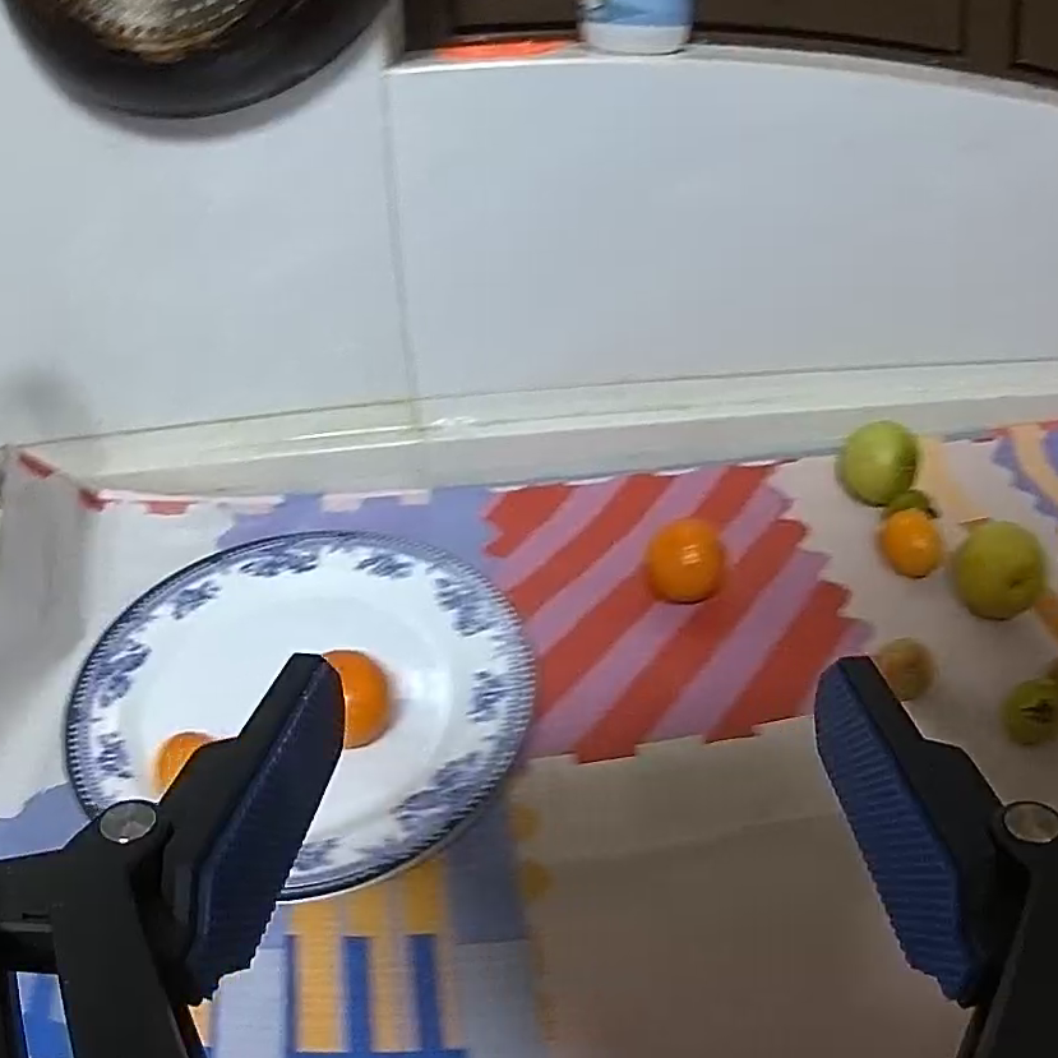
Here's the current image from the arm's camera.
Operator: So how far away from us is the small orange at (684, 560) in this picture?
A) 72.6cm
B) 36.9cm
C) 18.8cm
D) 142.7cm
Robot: B
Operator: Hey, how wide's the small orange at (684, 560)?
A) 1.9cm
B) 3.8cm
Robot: B
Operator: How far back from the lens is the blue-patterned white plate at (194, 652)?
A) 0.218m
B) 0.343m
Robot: B
